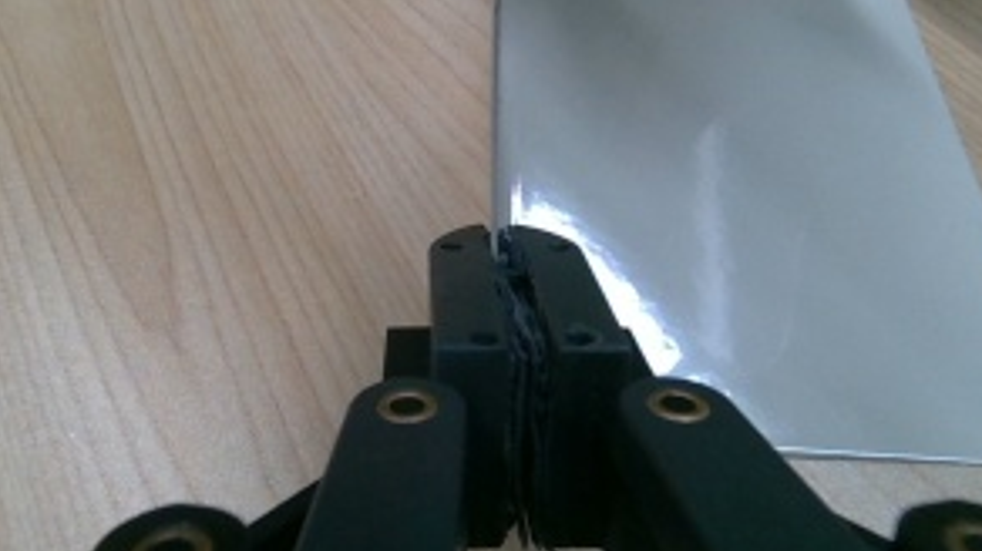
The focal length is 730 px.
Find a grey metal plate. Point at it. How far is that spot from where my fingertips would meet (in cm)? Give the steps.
Where the fingertips would meet: pixel (497, 277), depth: about 11.2 cm
Grey metal plate: pixel (731, 142), depth: about 13.6 cm
Forward = object depth - fingertip depth = 13.6 - 11.2 = 2.4 cm
Right of the fingertips: about 4.5 cm
Down from the fingertips: about -2.4 cm
Straight-line distance = sqrt(forward^2 + right^2 + down^2) = sqrt(2.4^2 + 4.5^2 + (-2.4)^2) = 5.6 cm
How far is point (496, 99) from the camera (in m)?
0.141
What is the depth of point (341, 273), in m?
0.122
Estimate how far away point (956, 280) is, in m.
0.121
